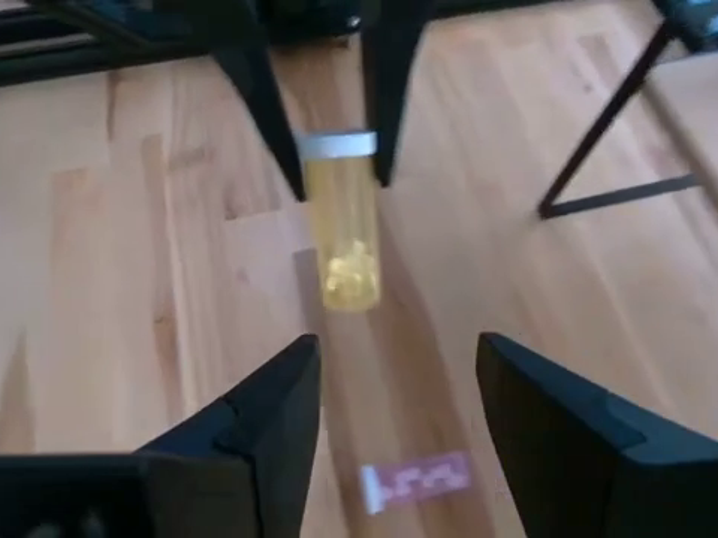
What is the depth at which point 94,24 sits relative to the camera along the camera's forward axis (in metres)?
0.39

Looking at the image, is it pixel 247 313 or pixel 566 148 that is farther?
pixel 566 148

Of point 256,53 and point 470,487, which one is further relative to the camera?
point 470,487

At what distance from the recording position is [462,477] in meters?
0.30

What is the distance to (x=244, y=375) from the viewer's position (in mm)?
323

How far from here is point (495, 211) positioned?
1.244 feet

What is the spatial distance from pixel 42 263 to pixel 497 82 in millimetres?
400

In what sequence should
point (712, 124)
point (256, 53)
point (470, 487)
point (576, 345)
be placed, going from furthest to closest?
point (576, 345), point (470, 487), point (712, 124), point (256, 53)

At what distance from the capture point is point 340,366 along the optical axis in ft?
1.07

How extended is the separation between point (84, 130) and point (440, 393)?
356mm

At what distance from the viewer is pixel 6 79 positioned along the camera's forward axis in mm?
418

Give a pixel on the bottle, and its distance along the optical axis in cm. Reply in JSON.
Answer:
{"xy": [349, 241], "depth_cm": 16.6}

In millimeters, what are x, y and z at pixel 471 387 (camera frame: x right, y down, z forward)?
(75, 79, 323)

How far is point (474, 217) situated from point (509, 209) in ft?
0.09

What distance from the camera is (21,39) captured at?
1.411ft

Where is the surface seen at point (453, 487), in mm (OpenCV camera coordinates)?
(59, 135, 297)

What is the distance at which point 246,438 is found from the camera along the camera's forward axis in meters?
0.06

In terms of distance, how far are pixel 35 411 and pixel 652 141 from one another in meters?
0.51
